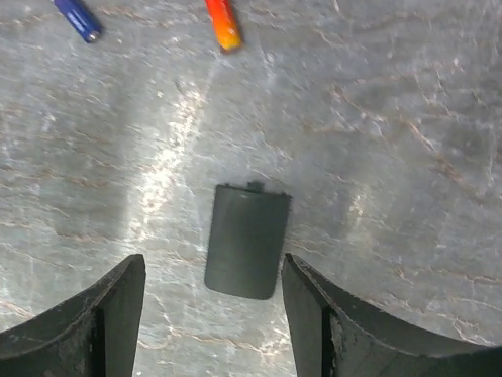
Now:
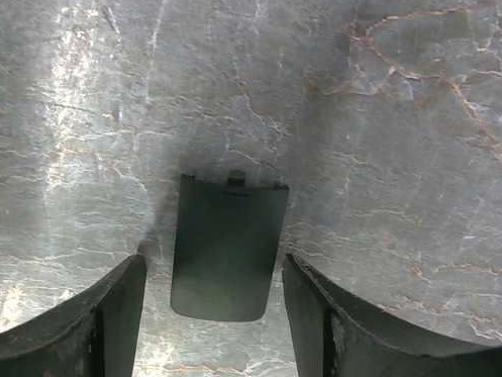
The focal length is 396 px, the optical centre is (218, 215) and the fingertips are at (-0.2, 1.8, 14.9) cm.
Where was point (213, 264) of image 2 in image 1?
[236, 251]
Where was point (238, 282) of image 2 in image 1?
[254, 267]
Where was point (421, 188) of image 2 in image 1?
[395, 202]
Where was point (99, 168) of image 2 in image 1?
[164, 178]
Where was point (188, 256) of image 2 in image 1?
[218, 244]
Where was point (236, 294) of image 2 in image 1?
[253, 277]
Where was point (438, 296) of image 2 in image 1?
[421, 297]
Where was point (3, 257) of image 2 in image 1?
[98, 237]
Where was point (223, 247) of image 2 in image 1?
[243, 238]
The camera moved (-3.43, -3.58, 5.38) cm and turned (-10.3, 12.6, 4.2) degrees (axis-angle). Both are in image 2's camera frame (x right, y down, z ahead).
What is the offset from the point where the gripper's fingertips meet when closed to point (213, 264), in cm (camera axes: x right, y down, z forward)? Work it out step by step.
In image 1: (236, 251)
Lens distortion: small
With the camera's turn undone = (236, 251) rotated by (10.3, -12.6, -4.2) degrees = (148, 181)
Disparity in y = 181 − 264 = -83 px
Pixels from centre = 181 − 215 = -34 px
Depth = (focal length × move down − pixels from centre × move ahead) / disparity = (396 × (-3.58) − (-34) × 5.38) / (-83) = (-1417.68 − (-182.92)) / (-83) = -1234.76 / (-83) = 14.9 cm
Right of the camera = (x − centre x) × depth / focal length = (213 − 218) × 14.9 / 396 = -0.2 cm
Down from the camera = (y − centre y) × depth / focal length = (264 − 215) × 14.9 / 396 = 1.8 cm
Offset = (right, down, depth) − fingertips = (-0.2, 1.8, 14.9) − (-0.2, 1.8, 14.9) = (0.0, 0.0, 0.0) cm
Is that point where the fingertips would close? yes
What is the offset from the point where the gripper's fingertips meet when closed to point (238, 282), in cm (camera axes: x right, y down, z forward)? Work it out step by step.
In image 1: (254, 267)
Lens distortion: small
With the camera's turn undone = (254, 267) rotated by (10.3, -12.6, -4.2) degrees = (168, 196)
Disparity in y = 196 − 282 = -86 px
Pixels from centre = 196 − 215 = -19 px
Depth = (focal length × move down − pixels from centre × move ahead) / disparity = (396 × (-3.58) − (-19) × 5.38) / (-86) = (-1417.68 − (-102.22)) / (-86) = -1315.46 / (-86) = 15.3 cm
Right of the camera = (x − centre x) × depth / focal length = (238 − 218) × 15.3 / 396 = 0.8 cm
Down from the camera = (y − centre y) × depth / focal length = (282 − 215) × 15.3 / 396 = 2.6 cm
Offset = (right, down, depth) − fingertips = (0.8, 2.6, 15.3) − (-0.2, 1.8, 14.9) = (1.0, 0.8, 0.4) cm
Is that point where the fingertips would close? yes
